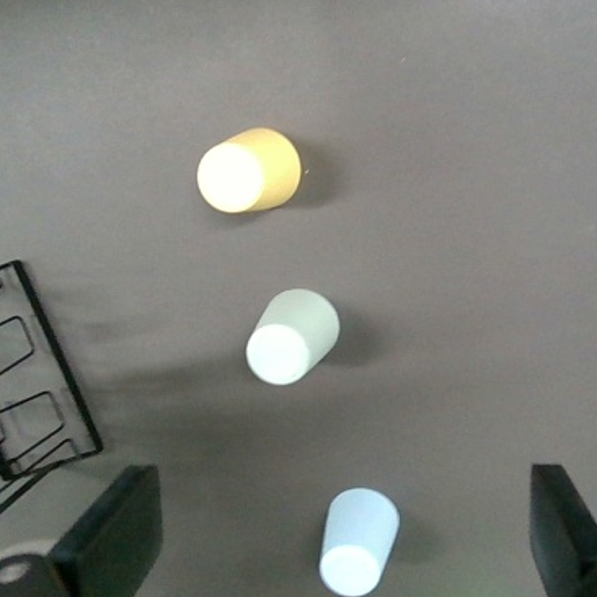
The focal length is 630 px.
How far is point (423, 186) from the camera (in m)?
0.582
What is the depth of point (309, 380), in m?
0.646
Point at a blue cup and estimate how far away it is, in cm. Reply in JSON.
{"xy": [358, 540], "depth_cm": 59.9}
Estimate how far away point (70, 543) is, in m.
0.116
